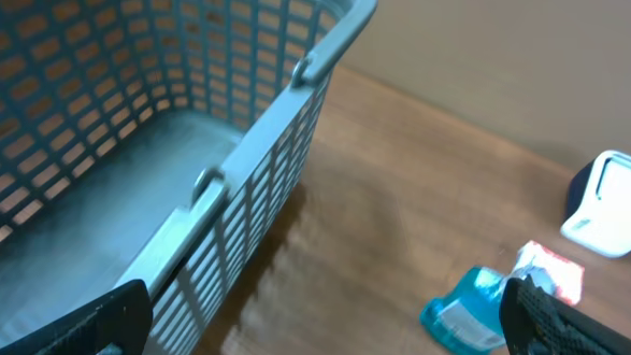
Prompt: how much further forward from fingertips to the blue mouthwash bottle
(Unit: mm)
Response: 179 mm

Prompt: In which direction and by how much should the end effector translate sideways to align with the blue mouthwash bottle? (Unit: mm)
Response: Right: 133 mm

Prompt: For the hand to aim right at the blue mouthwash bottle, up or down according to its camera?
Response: Down

